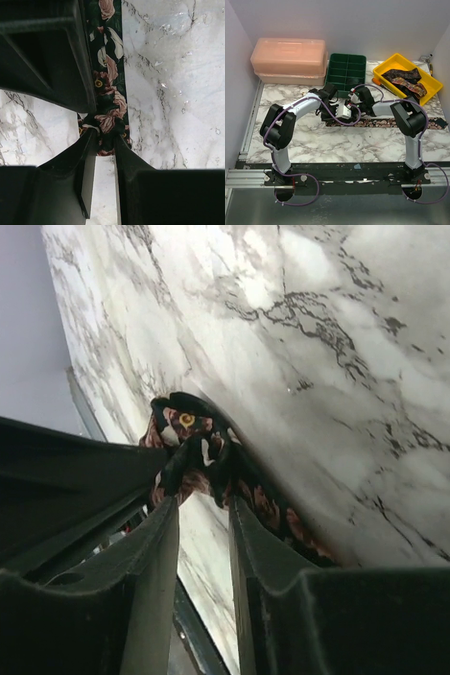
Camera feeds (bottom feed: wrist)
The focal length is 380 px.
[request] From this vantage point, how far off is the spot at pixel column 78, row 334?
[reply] about 45 cm
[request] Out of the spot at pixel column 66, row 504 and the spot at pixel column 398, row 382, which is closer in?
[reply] the spot at pixel column 398, row 382
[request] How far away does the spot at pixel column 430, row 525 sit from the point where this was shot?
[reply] about 9 cm
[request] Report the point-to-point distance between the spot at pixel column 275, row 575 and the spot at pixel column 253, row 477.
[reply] about 8 cm
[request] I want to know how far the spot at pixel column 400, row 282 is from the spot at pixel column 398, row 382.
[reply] about 2 cm
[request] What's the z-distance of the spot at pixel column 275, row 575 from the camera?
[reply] about 7 cm
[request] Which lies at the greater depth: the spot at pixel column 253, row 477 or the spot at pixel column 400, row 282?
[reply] the spot at pixel column 253, row 477
